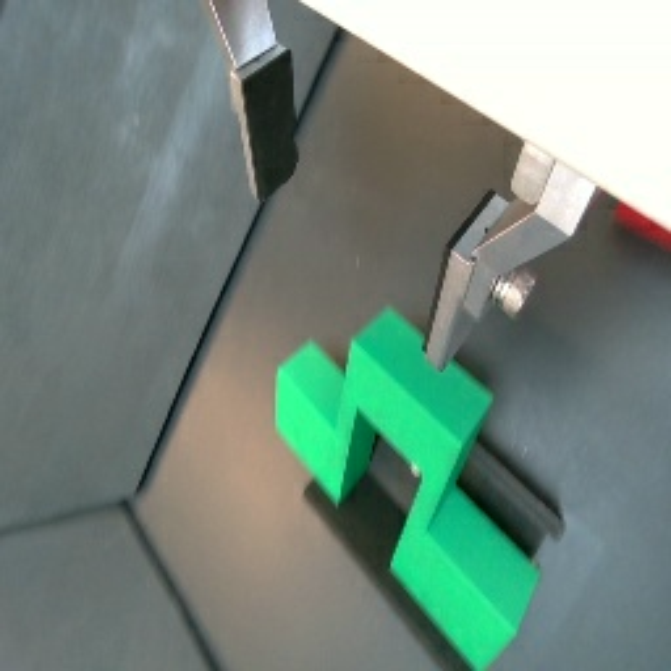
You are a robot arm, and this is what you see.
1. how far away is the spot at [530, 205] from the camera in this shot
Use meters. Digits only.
0.095
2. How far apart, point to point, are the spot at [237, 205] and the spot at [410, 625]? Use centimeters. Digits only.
25.7
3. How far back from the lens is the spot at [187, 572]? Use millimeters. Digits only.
344
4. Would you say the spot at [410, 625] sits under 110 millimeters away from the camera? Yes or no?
No
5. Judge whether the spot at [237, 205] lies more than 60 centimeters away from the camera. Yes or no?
No
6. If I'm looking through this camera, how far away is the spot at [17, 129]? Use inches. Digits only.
11.7
